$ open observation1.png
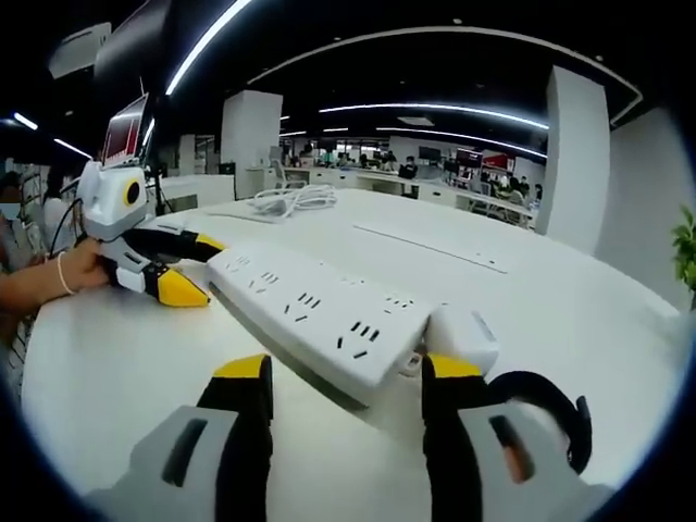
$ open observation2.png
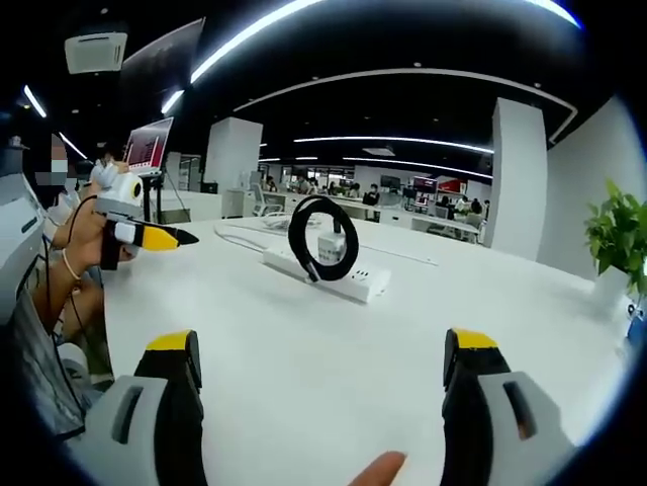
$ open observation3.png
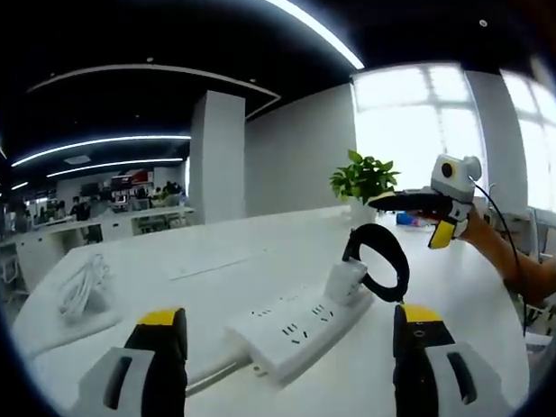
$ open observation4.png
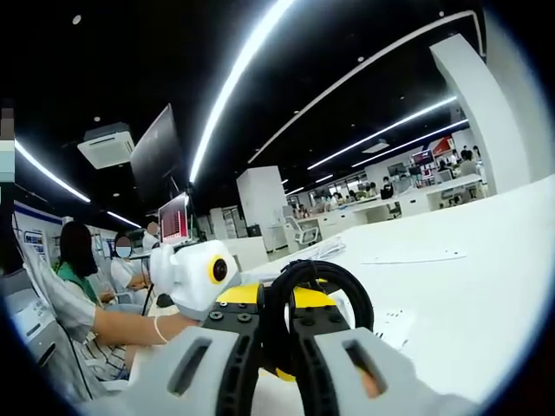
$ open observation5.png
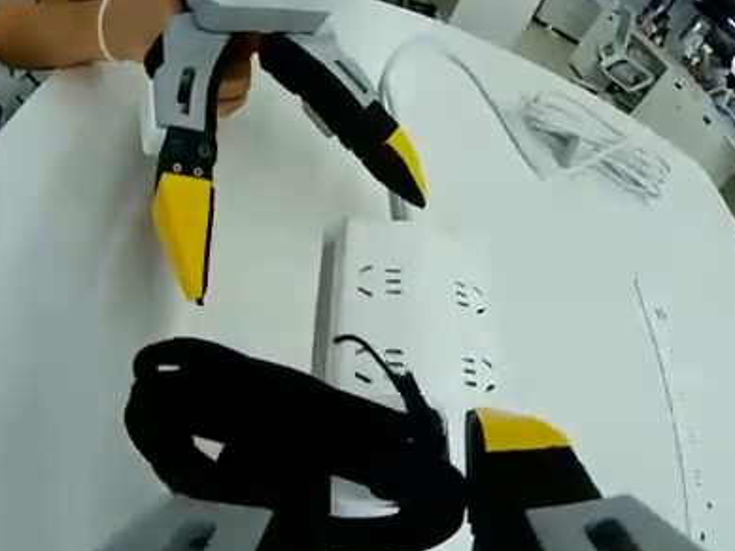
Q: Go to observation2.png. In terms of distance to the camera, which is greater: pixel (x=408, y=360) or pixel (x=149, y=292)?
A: pixel (x=149, y=292)
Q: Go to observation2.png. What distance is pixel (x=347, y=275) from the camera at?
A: 0.29 m
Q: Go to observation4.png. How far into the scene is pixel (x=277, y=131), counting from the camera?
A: 3.64 m
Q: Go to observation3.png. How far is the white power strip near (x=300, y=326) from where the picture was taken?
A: 0.16 m
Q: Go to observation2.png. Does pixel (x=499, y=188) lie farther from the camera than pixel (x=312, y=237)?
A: yes
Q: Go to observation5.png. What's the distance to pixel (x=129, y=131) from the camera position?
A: 0.24 m
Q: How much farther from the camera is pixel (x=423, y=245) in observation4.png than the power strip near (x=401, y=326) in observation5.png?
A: 0.18 m
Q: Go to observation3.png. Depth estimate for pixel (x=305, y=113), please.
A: 2.85 m
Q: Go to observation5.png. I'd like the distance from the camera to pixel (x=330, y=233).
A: 0.25 m
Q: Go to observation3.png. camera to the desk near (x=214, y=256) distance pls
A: 0.46 m
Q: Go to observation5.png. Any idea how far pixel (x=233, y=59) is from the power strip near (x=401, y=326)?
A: 0.17 m
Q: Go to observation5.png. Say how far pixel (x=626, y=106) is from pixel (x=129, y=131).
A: 3.14 m
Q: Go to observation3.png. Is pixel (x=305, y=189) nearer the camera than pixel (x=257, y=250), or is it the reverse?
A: pixel (x=257, y=250)
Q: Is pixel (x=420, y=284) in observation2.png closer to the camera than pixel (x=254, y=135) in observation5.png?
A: no
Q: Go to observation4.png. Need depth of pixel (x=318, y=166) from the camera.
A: 5.27 m
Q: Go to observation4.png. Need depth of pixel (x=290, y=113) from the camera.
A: 3.17 m
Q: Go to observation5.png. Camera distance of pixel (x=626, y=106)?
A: 2.29 m
